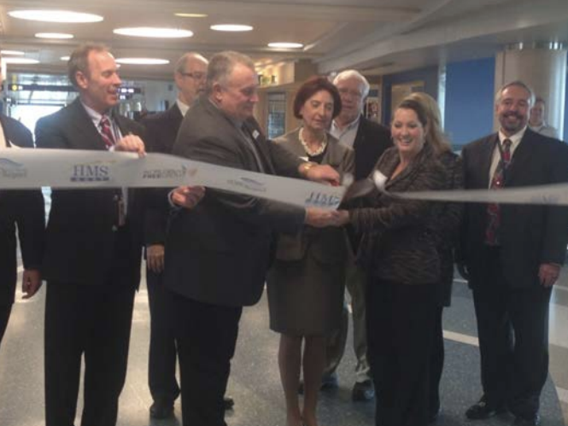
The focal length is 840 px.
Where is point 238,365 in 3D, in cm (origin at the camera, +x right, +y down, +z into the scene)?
(-29, 97, 528)

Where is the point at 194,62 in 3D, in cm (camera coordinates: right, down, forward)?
(-47, -78, 439)

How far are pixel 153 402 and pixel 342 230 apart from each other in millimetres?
1432

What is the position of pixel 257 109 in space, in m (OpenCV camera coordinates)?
(-0.78, -3.04, 24.71)

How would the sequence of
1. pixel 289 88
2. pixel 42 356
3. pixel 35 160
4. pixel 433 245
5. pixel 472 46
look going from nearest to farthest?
1. pixel 35 160
2. pixel 433 245
3. pixel 42 356
4. pixel 472 46
5. pixel 289 88

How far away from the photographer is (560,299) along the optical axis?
25.6 feet

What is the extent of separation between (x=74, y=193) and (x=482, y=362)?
2.36 m

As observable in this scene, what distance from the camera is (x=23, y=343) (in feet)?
18.7

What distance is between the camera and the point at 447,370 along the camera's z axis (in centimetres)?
522

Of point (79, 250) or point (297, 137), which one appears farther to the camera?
point (297, 137)

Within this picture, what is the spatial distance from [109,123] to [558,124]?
922cm

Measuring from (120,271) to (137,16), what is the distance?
9.10m

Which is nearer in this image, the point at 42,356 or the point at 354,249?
the point at 354,249

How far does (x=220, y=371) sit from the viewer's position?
361 cm

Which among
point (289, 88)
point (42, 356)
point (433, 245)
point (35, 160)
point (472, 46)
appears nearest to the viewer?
point (35, 160)

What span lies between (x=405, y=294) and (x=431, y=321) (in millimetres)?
191

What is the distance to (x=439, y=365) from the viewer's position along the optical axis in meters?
4.36

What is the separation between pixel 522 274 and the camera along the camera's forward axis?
162 inches

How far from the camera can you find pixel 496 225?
13.9 feet

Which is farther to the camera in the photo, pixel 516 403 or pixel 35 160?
pixel 516 403

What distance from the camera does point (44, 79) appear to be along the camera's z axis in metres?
26.6

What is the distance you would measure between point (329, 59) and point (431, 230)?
14707mm

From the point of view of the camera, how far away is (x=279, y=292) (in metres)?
3.82
